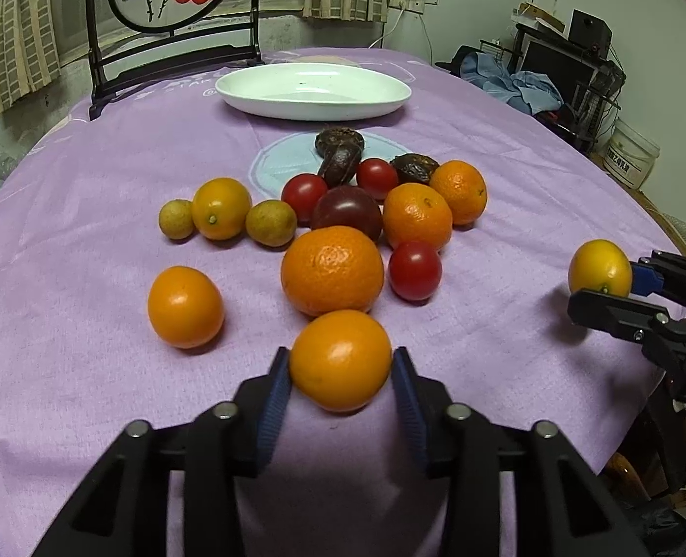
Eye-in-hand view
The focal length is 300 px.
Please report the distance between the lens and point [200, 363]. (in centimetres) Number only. 12
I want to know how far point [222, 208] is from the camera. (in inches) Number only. 6
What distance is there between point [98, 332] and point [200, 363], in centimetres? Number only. 7
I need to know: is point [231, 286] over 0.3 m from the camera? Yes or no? No
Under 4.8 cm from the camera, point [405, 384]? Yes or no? No
